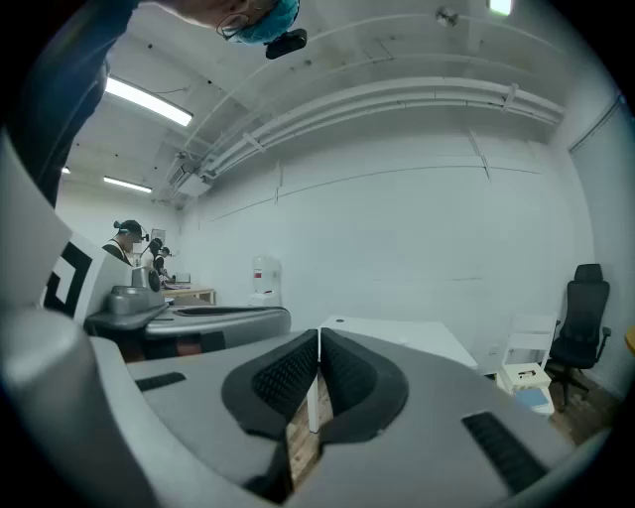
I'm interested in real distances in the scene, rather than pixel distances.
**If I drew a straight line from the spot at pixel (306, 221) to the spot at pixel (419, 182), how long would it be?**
~1.274 meters

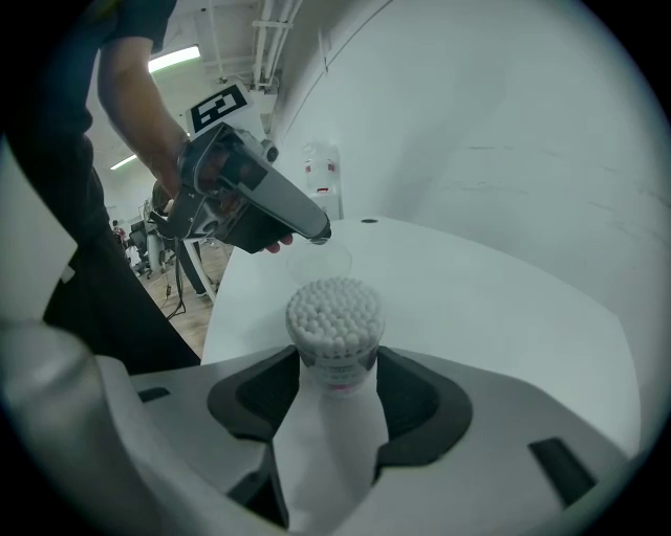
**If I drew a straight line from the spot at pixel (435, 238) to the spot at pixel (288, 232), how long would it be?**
~0.410 meters

